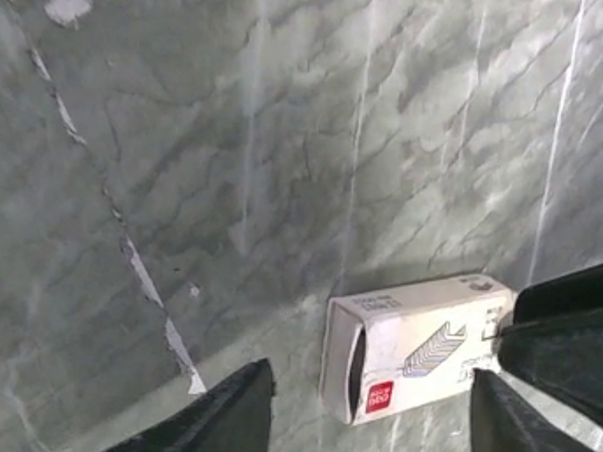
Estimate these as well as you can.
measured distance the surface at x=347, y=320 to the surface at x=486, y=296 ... 0.04 m
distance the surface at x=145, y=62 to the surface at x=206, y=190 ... 0.03 m
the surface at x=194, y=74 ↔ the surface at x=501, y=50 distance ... 0.09 m
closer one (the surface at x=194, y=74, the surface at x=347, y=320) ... The surface at x=194, y=74
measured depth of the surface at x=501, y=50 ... 0.18 m
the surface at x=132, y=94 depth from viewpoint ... 0.13 m
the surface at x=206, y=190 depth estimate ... 0.15 m
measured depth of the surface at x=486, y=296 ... 0.19 m
